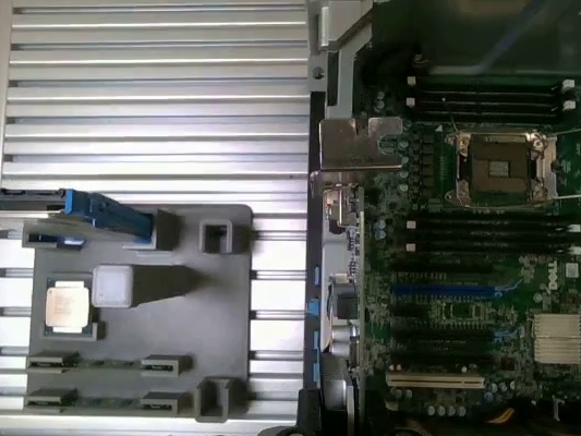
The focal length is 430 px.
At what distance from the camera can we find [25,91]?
1.535 ft

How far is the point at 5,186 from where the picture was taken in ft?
1.502

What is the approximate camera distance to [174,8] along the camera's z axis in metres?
0.468

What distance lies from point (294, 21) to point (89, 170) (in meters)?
0.264

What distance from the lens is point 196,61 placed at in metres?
0.460

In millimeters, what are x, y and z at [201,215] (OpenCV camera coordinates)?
(-89, -2, 434)

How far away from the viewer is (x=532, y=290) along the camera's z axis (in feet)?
1.264

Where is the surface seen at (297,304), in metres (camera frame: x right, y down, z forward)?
(0.007, 0.086, 0.422)

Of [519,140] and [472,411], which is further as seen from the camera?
[519,140]

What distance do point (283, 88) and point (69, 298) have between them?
11.68 inches

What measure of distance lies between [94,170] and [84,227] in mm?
140

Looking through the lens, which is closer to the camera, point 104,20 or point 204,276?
point 204,276

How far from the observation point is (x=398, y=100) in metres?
0.411

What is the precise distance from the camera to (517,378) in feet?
1.235

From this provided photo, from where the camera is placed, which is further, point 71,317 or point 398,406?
point 71,317

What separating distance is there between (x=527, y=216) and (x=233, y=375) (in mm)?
317

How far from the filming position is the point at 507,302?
0.385 m
